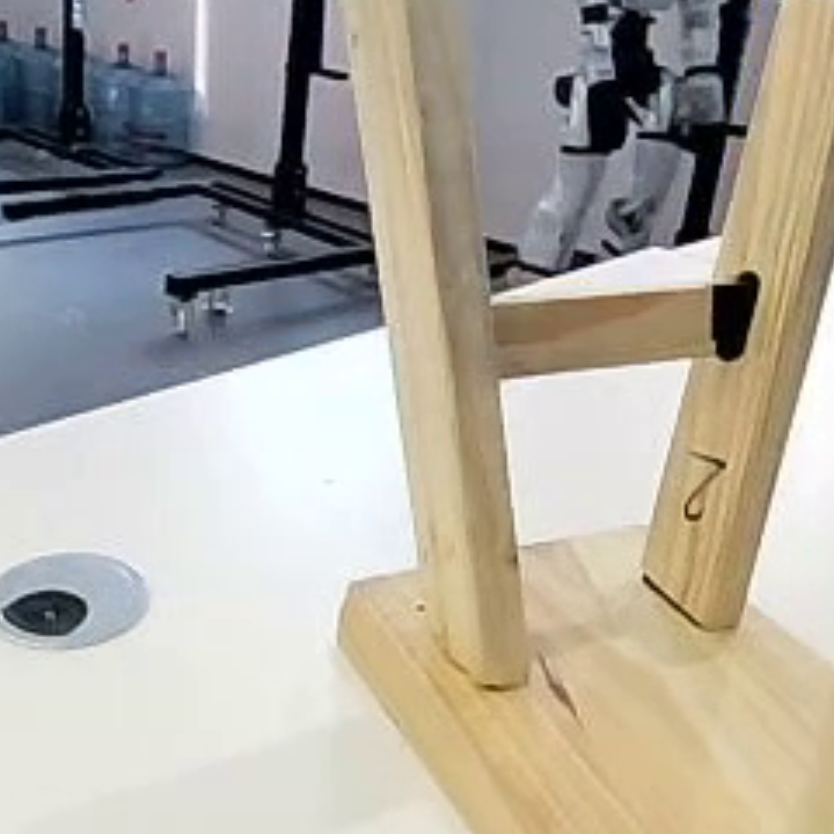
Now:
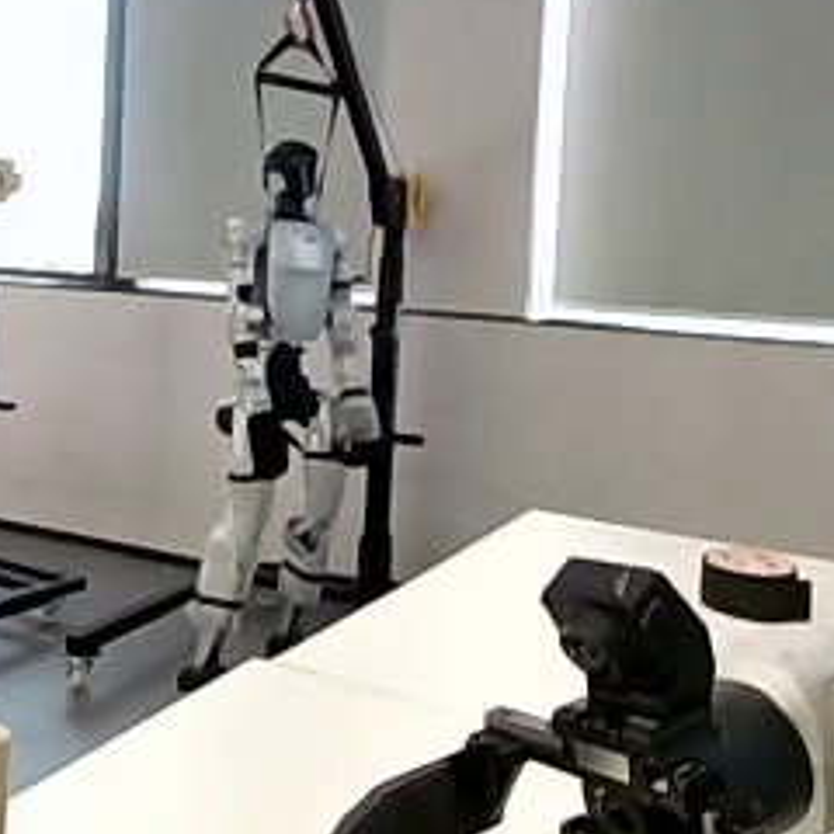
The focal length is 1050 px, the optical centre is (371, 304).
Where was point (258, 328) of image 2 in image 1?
out of view
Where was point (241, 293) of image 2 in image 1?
out of view
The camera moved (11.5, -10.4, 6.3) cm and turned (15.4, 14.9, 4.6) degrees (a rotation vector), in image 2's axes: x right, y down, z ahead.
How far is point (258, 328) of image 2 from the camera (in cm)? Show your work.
In image 1: out of view, so can't triangulate
Depth ≈ 219.9 cm
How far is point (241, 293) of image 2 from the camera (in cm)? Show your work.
In image 1: out of view, so can't triangulate
Depth ≈ 220.6 cm
